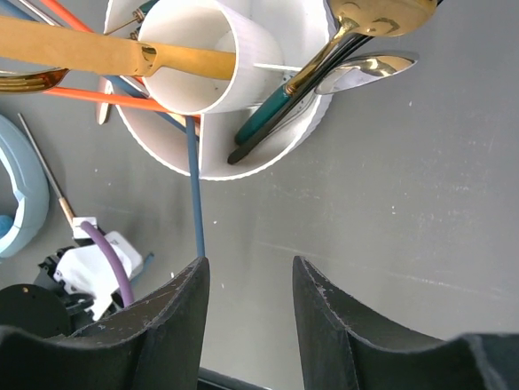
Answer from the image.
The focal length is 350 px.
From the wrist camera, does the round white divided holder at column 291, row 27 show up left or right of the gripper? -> From what I can see, right.
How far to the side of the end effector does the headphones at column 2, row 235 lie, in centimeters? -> 29.3 cm left, roughly.
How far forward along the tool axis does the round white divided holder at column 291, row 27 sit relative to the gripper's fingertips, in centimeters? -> About 18.5 cm, forward only.
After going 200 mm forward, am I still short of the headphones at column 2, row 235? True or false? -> False.
